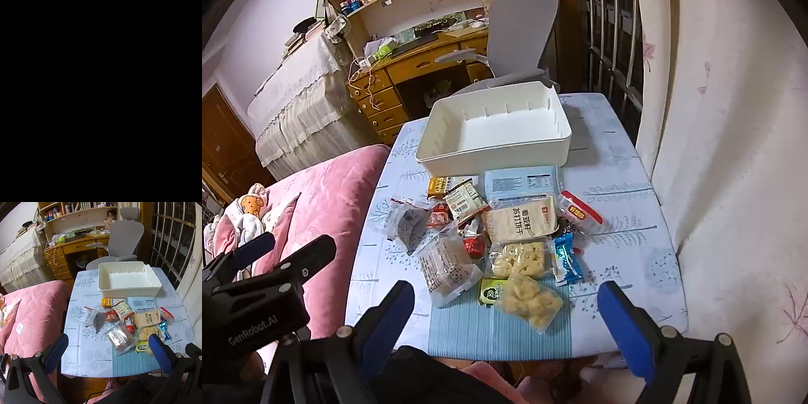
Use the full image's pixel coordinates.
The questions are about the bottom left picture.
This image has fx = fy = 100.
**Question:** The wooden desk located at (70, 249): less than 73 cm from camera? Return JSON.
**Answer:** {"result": false}

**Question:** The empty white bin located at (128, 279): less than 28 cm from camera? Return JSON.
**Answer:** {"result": false}

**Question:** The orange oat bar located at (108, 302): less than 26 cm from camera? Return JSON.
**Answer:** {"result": false}

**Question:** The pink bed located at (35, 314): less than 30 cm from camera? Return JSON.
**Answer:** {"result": false}

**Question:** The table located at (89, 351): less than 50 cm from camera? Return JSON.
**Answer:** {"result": true}

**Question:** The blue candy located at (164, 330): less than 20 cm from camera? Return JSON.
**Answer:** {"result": false}

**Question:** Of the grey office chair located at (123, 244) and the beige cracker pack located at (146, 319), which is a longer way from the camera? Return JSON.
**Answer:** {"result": "grey office chair"}

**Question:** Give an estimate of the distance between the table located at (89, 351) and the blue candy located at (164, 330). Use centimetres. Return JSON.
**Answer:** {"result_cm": 34.7}

